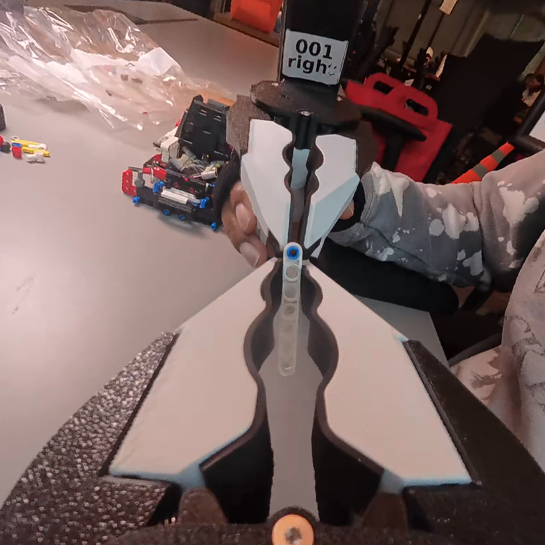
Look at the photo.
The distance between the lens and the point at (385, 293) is 369 millimetres.
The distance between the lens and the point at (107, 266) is 298 millimetres.
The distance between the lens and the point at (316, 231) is 165 millimetres.
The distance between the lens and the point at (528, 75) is 4222 millimetres.
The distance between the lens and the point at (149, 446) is 67 millimetres.
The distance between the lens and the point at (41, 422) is 189 millimetres.
